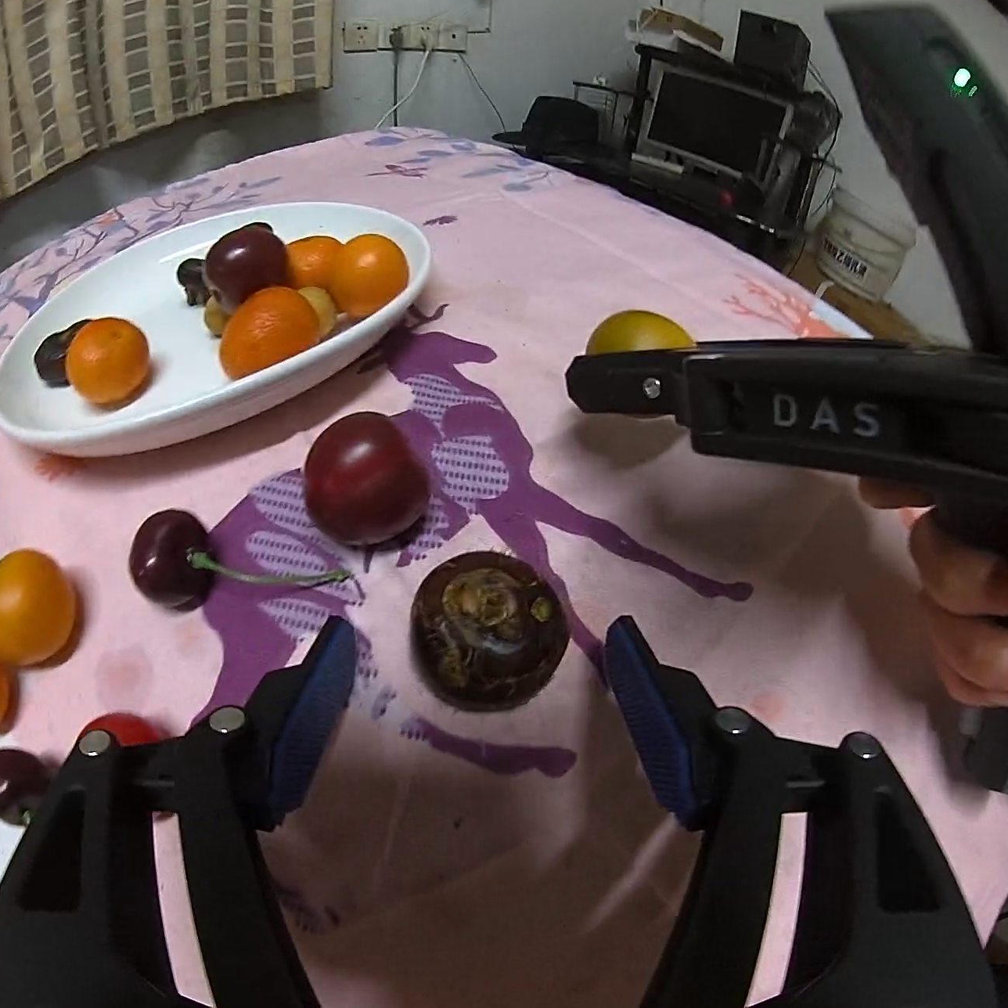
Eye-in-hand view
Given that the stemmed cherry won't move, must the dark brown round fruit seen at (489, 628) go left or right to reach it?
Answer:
Left
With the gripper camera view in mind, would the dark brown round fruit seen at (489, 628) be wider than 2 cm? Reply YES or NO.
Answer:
YES
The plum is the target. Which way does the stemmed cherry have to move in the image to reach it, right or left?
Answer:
Right
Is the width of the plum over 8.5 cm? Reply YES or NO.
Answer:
NO
